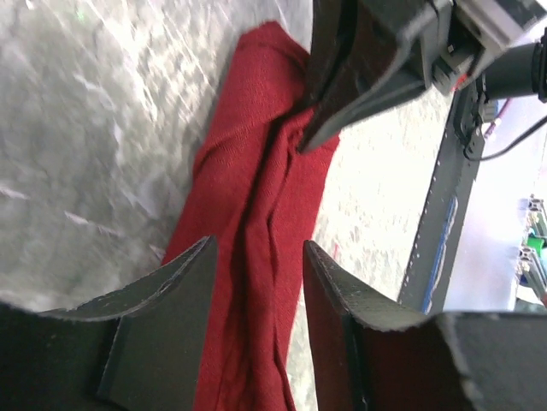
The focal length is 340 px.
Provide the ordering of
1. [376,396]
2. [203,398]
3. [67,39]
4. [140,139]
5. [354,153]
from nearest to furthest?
[376,396]
[67,39]
[140,139]
[203,398]
[354,153]

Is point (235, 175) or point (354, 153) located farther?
point (354, 153)

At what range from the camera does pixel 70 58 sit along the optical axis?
0.136 metres

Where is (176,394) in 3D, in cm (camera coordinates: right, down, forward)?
(-2.7, 5.2, 9.3)

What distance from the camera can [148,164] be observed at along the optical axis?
0.530ft

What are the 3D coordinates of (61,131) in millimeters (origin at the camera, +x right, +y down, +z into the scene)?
(-87, -31, 136)

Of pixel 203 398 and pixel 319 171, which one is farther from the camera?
pixel 319 171

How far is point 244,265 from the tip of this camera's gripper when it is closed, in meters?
0.042

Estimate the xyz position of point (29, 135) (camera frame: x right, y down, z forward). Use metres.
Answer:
(-0.095, -0.028, 0.129)

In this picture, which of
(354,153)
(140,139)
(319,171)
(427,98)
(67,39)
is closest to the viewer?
(67,39)

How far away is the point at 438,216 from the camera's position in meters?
0.399

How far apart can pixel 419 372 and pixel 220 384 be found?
0.572 feet

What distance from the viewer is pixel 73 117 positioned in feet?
0.455

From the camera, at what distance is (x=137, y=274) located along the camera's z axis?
16.3 centimetres

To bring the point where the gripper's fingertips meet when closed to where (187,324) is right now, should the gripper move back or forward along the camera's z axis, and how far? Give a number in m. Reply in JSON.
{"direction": "back", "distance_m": 0.047}

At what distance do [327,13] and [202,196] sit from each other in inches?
3.84

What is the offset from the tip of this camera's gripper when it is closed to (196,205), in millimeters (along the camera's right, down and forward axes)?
(-32, -19, 18)

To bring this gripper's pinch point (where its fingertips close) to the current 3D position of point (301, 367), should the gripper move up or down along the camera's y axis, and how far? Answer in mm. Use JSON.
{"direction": "down", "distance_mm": 104}

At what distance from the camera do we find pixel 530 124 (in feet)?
2.190

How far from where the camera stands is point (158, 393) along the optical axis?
7.9 cm

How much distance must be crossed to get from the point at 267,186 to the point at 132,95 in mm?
81

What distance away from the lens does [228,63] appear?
0.188m

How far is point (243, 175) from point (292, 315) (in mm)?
95

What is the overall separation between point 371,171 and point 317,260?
20.1cm

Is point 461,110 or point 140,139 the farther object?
point 461,110

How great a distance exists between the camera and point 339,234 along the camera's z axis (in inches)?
10.68

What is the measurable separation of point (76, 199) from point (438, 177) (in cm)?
37.8
